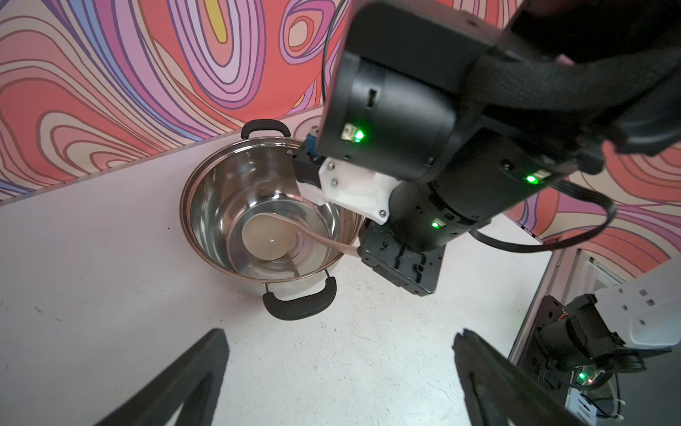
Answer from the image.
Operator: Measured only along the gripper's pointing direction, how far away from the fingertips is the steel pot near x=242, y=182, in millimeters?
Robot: That'd be 333 millimeters.
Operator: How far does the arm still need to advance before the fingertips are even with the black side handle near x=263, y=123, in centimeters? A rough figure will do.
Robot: 40 centimeters along the approach axis.
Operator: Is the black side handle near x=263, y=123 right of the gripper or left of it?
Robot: Should be left.
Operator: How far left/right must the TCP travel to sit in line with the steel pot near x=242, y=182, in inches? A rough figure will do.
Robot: It's 7 inches left.
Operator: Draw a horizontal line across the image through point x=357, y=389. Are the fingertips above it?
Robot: Yes.
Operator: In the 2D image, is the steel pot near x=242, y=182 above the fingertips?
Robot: Yes.
